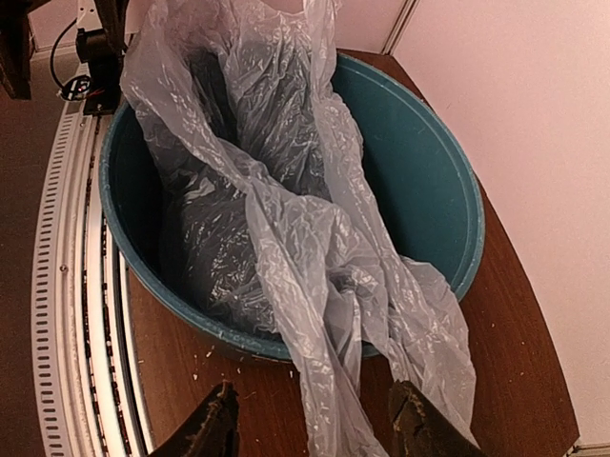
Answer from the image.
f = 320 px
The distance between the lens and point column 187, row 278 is 0.17 m.
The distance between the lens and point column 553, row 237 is 0.51 m.
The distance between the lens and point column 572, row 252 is 0.47 m.
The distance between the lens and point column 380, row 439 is 0.35 m.
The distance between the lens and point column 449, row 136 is 0.23 m.
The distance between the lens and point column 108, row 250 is 0.38 m.
